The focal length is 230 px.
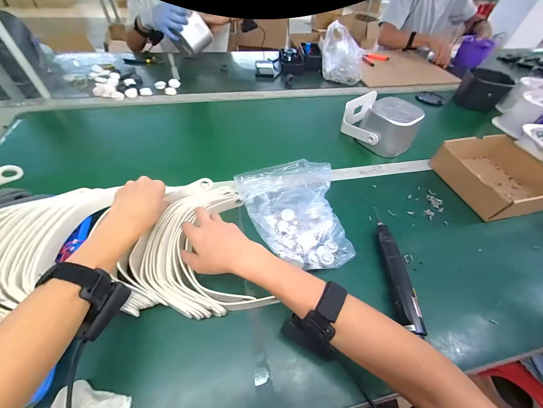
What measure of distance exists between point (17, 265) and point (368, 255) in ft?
1.87

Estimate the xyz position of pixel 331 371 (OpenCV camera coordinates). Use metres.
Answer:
(0.083, 0.230, 0.318)

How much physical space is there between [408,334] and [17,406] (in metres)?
0.37

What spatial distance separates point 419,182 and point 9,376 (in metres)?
0.72

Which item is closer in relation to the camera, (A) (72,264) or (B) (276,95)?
(A) (72,264)

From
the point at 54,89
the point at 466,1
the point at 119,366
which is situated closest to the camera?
the point at 119,366

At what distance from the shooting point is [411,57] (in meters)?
1.11

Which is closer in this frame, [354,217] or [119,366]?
[119,366]

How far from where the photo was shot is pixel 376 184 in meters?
0.56

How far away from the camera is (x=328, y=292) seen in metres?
0.27

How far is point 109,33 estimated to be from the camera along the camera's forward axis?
1624 mm

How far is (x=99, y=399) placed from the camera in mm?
276

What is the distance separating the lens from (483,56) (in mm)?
1058

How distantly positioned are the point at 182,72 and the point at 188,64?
0.134ft

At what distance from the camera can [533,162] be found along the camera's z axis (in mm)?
550

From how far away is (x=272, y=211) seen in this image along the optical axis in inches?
18.68

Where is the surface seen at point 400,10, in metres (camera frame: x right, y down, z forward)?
(0.618, -0.923, 1.107)

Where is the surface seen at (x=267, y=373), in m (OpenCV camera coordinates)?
(-0.006, 0.232, 0.316)

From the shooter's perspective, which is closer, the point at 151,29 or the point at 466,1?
the point at 151,29

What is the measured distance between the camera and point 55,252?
14.61 inches

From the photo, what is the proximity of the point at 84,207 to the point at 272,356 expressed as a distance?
413mm

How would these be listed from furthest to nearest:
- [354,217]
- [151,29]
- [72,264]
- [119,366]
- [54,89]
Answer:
[151,29], [54,89], [354,217], [119,366], [72,264]

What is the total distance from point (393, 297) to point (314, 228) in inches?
6.63
